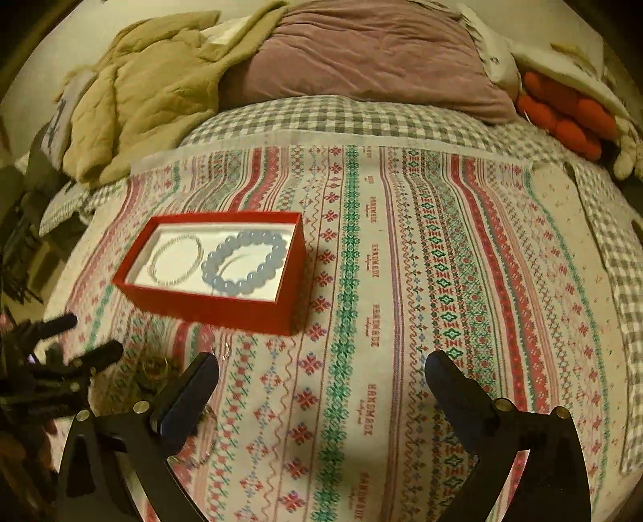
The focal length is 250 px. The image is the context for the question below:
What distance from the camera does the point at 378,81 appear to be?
43.6cm

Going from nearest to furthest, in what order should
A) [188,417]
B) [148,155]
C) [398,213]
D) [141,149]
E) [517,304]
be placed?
[188,417] < [517,304] < [398,213] < [148,155] < [141,149]

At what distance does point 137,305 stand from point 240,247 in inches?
5.35

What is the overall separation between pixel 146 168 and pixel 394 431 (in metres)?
0.568

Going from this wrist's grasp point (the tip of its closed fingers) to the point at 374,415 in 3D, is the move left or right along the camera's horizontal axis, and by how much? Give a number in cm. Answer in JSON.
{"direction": "right", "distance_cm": 3.7}

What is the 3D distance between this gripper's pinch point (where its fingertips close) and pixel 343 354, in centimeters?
6.7

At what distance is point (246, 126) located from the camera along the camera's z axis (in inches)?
14.76

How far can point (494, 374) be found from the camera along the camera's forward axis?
0.164 meters

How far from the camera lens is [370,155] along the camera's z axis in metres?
0.328

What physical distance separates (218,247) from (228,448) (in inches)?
6.80

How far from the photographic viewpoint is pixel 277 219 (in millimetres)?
219

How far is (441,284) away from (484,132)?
414 mm

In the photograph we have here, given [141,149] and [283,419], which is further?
[141,149]

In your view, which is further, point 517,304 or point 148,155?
point 148,155

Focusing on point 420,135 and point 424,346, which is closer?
point 424,346

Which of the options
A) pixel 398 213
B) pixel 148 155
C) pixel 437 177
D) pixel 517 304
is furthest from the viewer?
pixel 148 155

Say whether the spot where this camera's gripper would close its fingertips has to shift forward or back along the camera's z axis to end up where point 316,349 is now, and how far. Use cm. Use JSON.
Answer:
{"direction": "forward", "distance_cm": 6.5}

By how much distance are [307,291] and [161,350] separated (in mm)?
159

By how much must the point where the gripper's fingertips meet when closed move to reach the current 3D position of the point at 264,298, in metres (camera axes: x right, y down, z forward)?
(-0.045, -0.024, 0.057)

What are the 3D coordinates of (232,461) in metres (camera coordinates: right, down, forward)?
(-0.069, 0.137, 0.144)

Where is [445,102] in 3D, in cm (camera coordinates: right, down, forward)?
(30.7, -45.0, 44.2)

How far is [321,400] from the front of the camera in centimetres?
17.4

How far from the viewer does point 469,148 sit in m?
0.318

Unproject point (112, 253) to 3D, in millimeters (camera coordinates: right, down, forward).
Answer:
(-331, -46, 284)

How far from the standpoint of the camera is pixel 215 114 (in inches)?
19.12

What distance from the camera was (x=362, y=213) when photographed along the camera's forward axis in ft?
0.910

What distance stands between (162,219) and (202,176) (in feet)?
0.559
